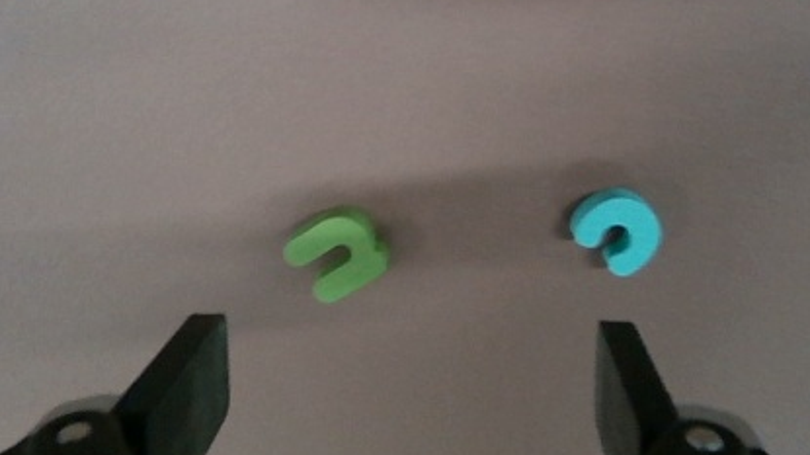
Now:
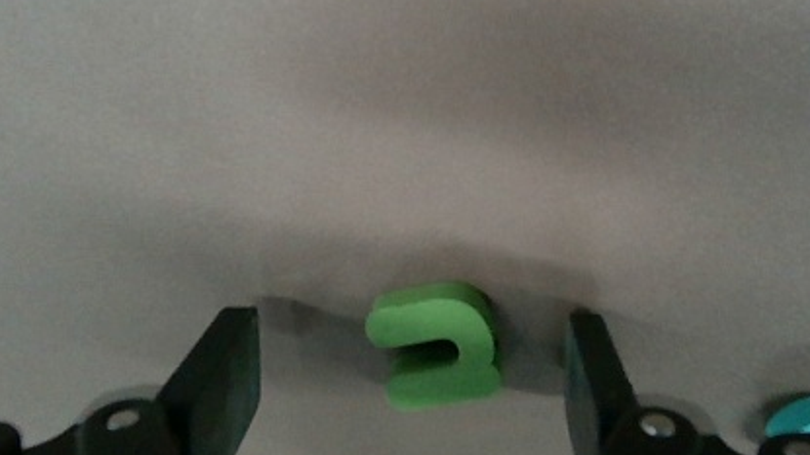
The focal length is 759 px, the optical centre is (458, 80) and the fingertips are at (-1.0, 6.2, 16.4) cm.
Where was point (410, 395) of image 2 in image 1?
[327, 291]
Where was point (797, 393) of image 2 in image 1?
[583, 197]
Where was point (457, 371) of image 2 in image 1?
[353, 264]
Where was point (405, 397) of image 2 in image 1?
[324, 293]
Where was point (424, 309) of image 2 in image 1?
[319, 229]
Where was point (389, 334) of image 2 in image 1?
[300, 255]
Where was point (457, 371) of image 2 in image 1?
[353, 264]
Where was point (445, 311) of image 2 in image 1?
[334, 226]
